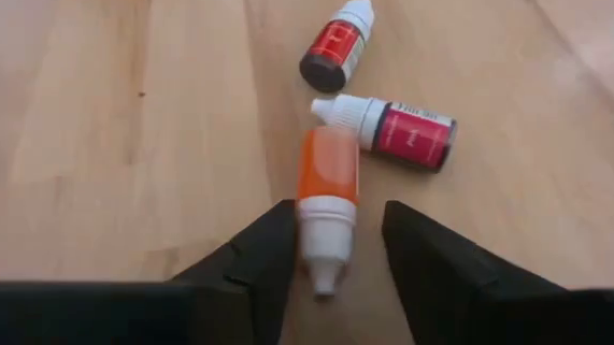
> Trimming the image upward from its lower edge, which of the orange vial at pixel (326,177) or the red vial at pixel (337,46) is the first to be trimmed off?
the orange vial
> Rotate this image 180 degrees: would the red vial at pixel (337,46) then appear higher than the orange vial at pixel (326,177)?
no
